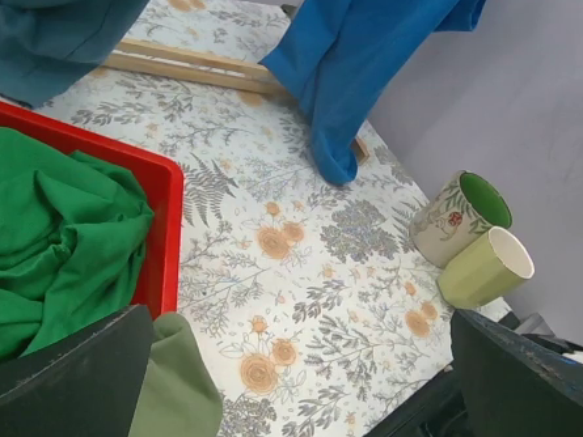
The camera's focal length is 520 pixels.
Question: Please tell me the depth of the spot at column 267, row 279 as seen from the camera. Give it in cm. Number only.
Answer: 57.1

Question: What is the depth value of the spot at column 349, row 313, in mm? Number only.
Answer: 605

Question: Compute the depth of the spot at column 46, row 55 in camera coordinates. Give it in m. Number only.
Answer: 0.551

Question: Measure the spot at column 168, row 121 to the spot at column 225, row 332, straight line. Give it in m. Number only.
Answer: 0.288

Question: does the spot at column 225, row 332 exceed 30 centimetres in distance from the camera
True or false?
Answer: True.

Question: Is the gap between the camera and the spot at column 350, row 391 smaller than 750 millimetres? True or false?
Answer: True.

